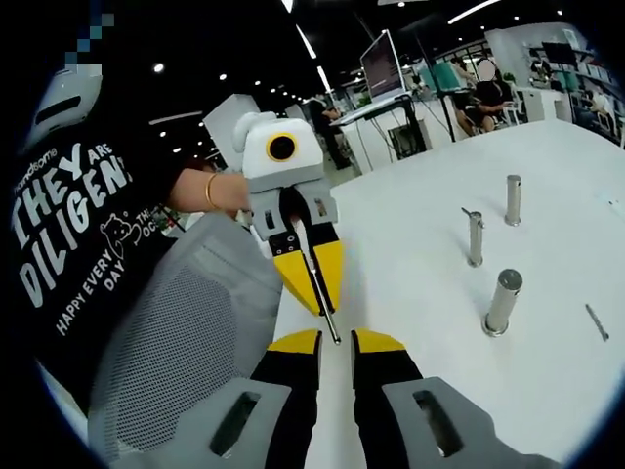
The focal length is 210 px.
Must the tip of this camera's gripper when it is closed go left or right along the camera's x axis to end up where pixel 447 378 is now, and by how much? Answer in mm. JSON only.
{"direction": "right", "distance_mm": 94}

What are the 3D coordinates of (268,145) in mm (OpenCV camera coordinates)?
(-48, -80, 159)

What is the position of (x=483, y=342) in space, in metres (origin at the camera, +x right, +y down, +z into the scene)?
(0.135, 0.087, 0.123)

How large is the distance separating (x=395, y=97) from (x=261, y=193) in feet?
1.874

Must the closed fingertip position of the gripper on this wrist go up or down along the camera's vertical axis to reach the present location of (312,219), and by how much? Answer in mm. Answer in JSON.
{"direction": "up", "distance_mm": 78}

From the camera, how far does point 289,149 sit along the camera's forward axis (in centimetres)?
16.6

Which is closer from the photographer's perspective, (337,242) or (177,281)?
(337,242)

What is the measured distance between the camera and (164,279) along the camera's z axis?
22.1 cm

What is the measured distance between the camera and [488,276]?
0.167m

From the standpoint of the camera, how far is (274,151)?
0.540ft

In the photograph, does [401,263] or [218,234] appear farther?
[218,234]

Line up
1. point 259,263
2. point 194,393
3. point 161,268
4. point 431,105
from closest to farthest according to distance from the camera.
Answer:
point 194,393 → point 161,268 → point 259,263 → point 431,105

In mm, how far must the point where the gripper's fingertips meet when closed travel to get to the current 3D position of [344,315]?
104

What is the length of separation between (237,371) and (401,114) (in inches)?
80.13

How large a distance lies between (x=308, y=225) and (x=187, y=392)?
259 millimetres

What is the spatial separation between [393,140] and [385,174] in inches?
65.91

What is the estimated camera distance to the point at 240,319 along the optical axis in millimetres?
286

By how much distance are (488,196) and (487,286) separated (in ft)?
0.589

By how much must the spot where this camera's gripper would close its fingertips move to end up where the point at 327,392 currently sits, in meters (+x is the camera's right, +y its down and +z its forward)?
(-0.002, 0.079, 0.030)

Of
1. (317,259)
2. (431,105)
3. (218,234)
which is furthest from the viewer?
(431,105)

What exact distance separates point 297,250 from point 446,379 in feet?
0.522

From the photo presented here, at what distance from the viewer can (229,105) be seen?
10.477 feet

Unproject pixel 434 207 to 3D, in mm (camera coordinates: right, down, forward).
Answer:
(177, -52, 304)

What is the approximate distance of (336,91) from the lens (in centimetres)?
404.4

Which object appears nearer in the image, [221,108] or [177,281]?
[177,281]

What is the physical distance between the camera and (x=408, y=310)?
0.191 meters

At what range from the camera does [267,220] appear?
16.8cm
